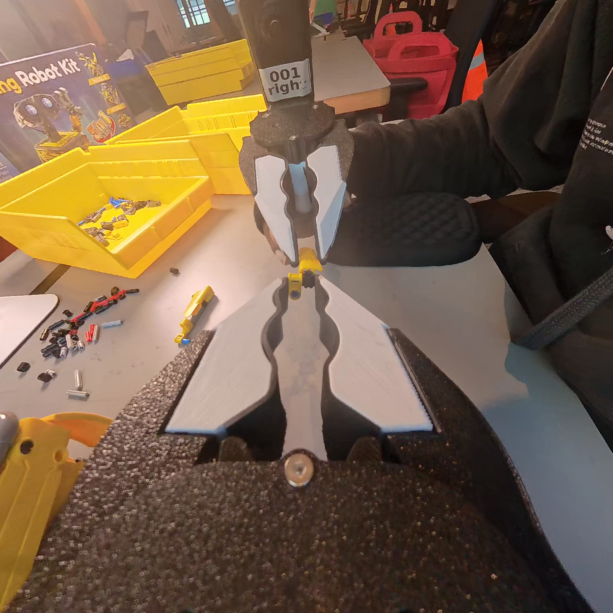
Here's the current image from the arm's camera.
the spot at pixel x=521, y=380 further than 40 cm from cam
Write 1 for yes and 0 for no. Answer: 0
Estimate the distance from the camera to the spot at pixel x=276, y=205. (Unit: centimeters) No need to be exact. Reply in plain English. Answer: About 18 cm from the camera.
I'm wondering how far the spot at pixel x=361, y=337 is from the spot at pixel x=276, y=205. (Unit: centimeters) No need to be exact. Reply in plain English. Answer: Approximately 13 cm.
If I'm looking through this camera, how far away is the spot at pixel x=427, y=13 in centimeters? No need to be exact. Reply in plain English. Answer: Close to 350 cm.
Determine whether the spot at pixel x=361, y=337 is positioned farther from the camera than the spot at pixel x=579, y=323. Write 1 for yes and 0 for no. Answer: 0
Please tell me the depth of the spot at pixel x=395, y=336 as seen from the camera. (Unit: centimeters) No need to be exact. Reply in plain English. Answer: Roughly 9 cm from the viewpoint.
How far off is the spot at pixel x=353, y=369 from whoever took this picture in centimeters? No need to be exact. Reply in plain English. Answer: That's 8 cm.
